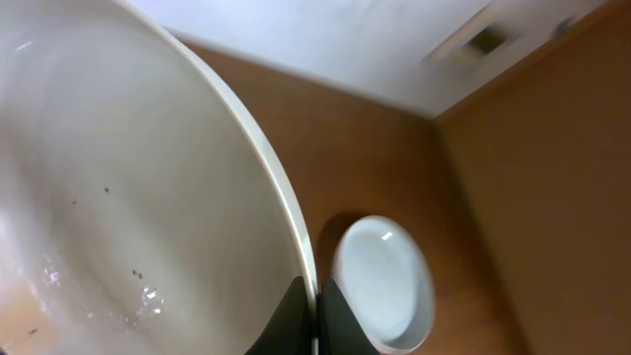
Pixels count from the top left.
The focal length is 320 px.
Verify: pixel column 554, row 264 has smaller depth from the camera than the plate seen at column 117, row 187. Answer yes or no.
no
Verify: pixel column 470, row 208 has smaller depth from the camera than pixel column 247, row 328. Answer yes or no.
no
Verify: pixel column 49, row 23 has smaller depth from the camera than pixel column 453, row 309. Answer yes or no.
yes
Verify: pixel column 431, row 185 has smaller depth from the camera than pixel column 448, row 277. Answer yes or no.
no
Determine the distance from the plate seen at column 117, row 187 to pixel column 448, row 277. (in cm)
58.1
